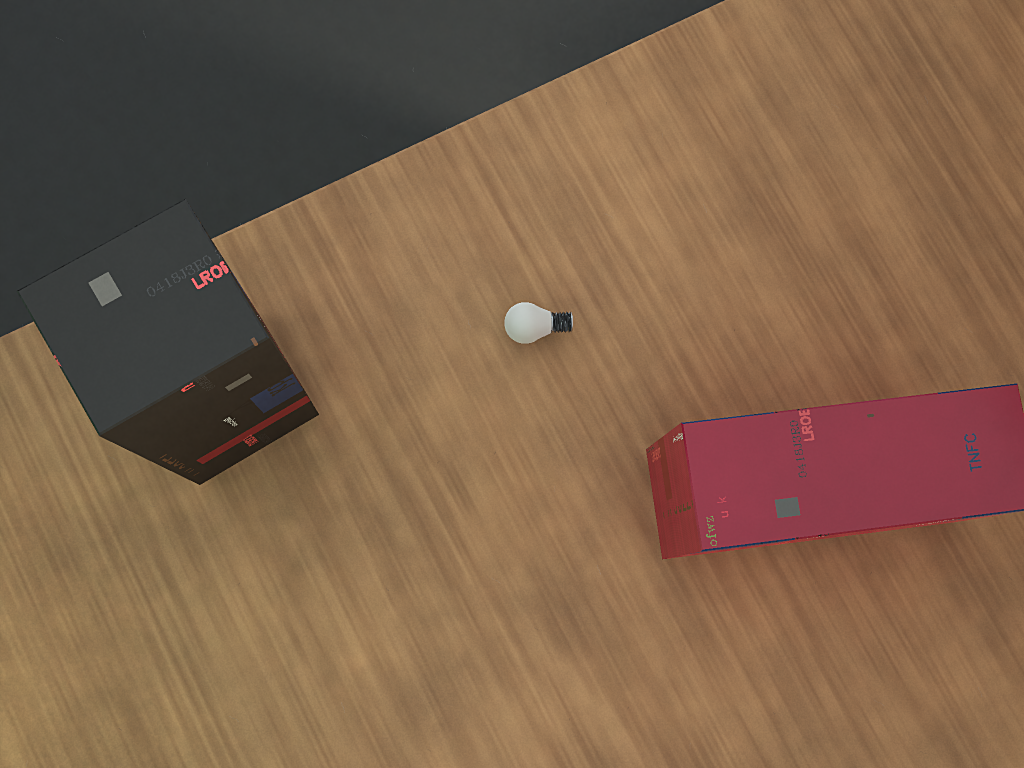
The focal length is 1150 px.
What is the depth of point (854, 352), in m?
0.653
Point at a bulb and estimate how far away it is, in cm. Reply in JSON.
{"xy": [535, 322], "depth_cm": 62.3}
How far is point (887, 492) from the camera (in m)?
0.540
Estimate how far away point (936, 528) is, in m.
0.637
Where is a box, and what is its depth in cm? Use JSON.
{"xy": [168, 348], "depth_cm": 44.2}
